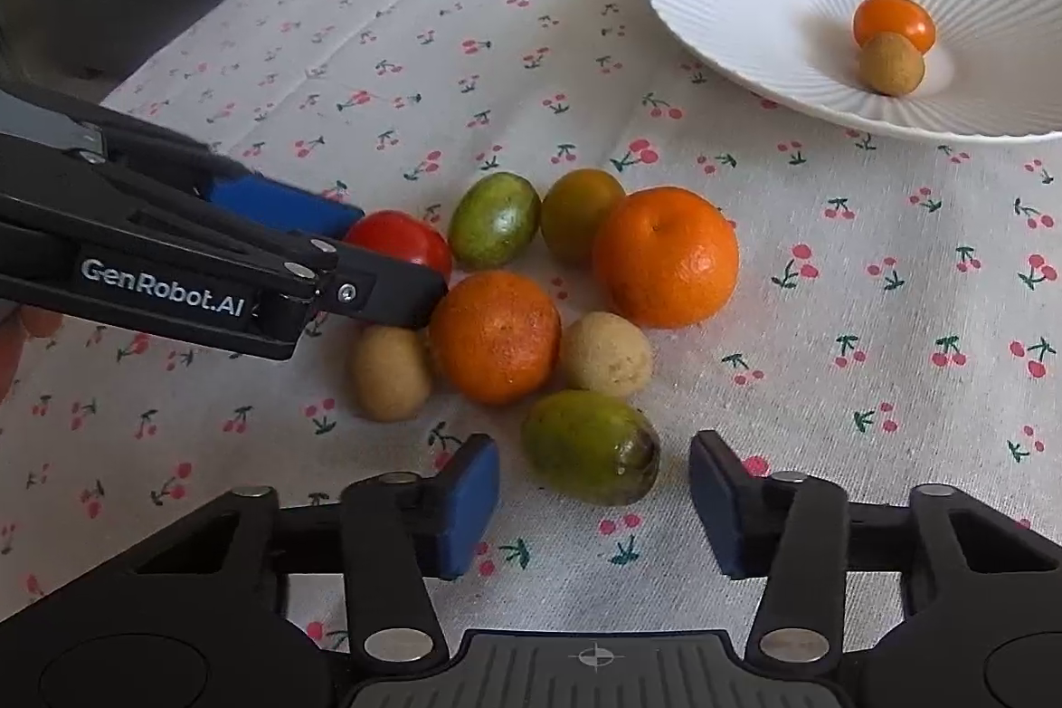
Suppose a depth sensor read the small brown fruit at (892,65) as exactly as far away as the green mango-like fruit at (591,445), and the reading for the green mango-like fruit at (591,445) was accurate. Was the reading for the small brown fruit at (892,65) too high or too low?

too low

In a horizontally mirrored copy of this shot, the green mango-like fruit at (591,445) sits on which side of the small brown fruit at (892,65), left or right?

right

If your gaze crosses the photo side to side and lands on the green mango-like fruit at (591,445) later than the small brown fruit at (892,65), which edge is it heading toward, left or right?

left

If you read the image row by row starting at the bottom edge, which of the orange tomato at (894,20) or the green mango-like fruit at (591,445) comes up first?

the green mango-like fruit

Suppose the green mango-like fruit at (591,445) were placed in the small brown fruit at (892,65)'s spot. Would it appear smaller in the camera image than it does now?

yes

